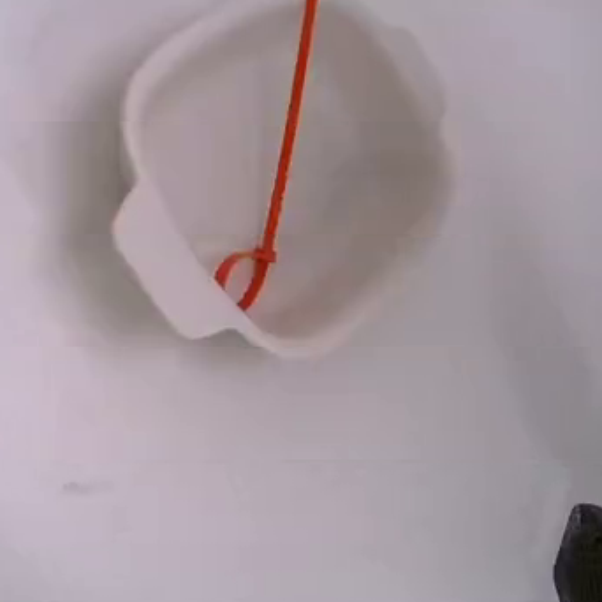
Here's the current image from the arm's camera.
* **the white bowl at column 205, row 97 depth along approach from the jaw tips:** 0.270 meters
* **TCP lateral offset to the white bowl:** 0.009 meters left
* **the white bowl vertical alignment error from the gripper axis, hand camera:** 0.013 meters up
